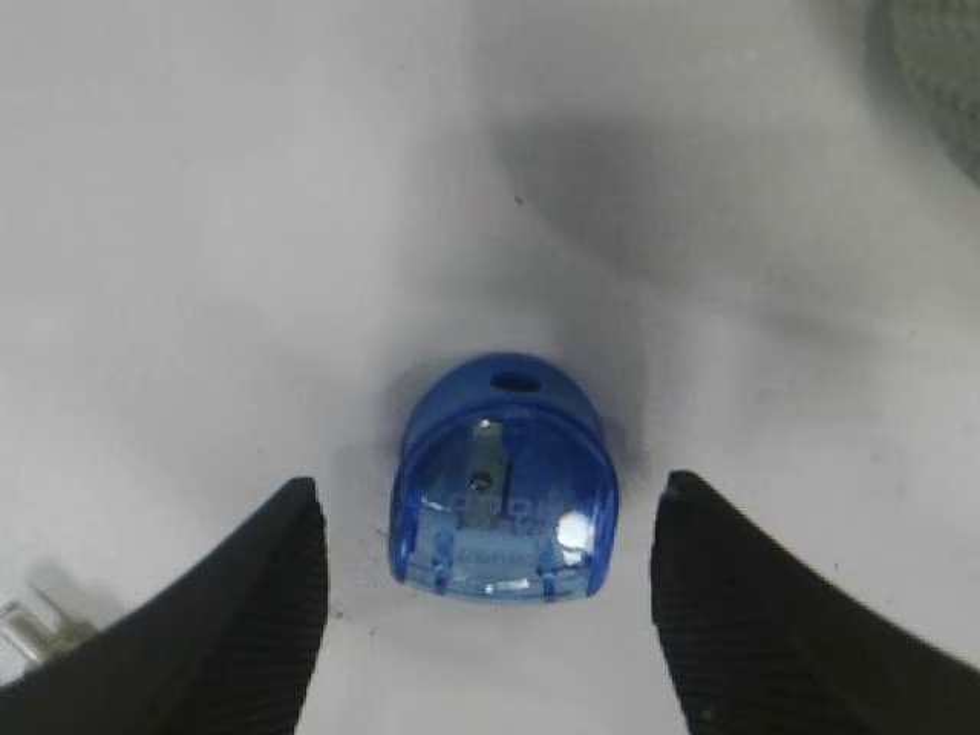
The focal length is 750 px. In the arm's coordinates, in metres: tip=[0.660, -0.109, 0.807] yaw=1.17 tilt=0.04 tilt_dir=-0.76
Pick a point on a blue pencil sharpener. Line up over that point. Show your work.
Blue pencil sharpener: pixel (506, 498)
Spot straight below the gripper: (485, 496)
Error right in the picture ≈ 0.003 m
Error up in the picture ≈ 0.001 m
Picture right, in the arm's axes = (cos(yaw), sin(yaw)) = (cos(1.17), sin(1.17)) = (0.390, 0.921)
Picture up, in the arm's axes = (-sin(yaw), cos(yaw)) = (-0.921, 0.390)
Move = error right × picture right + error up × picture up = 0.003 × (0.390, 0.921) + 0.001 × (-0.921, 0.390) = (0.000, 0.003) m
New position = tip + move = (0.660, -0.109) + (0.000, 0.003) = (0.660, -0.106) m
Length of the move = √(0.000² + 0.003²) = 0.003 m
Lined up before moving (within 0.02 m)? 0.003 < 0.02, so yes
